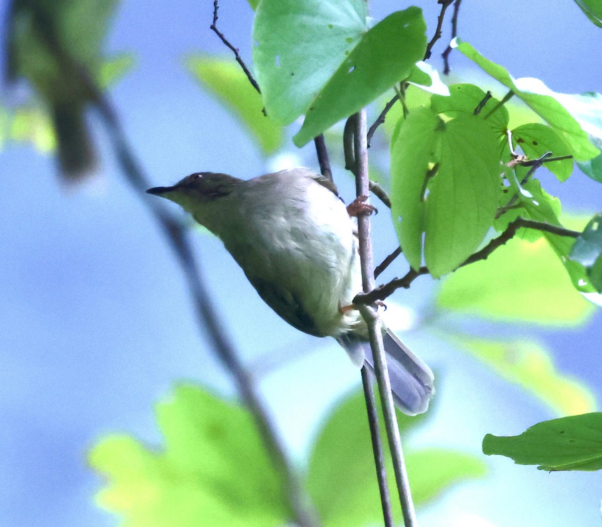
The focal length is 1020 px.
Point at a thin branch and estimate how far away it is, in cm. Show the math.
Position in the image: (192, 280)
Opposite edges: (51, 27), (315, 526)
Span in pixels = √((315 - 51)² + (526 - 27)²) = 565 px
Physical span ≈ 22.8 cm
Depth = focal length × physical span / span in pixels = 1020 × 22.8 / 565 = 41.2 cm
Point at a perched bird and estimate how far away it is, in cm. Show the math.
Position in the image: (301, 259)
Opposite edges: (211, 172), (428, 399)
Span in pixels = √((428 - 211)² + (399 - 172)²) = 314 px
Physical span ≈ 11.3 cm
Depth = focal length × physical span / span in pixels = 1020 × 11.3 / 314 = 36.7 cm
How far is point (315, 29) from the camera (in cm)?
22.8
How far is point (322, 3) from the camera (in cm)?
22.9
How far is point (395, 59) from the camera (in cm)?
22.0
